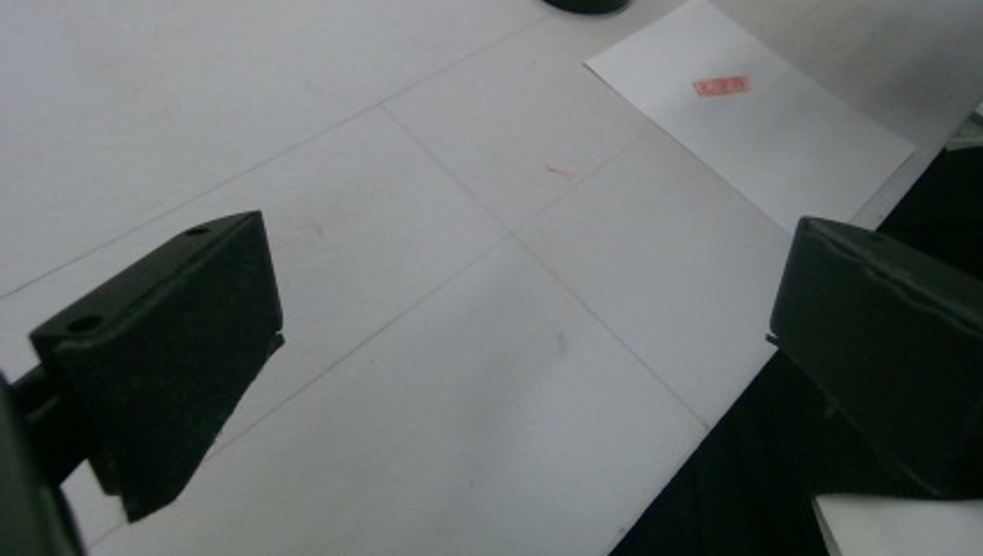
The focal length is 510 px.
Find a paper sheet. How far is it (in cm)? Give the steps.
Pixel: (768, 128)
Edge pixels: (642, 31), (868, 201)
Span in pixels = sqrt((868 - 642)^2 + (201 - 31)^2) = 283 px
True span: about 14.9 cm
Depth = focal length * true span / span in pixels = 510 * 14.9 / 283 = 26.9 cm
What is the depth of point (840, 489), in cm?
20.6
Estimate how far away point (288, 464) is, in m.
0.161
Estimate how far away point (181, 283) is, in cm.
6.6
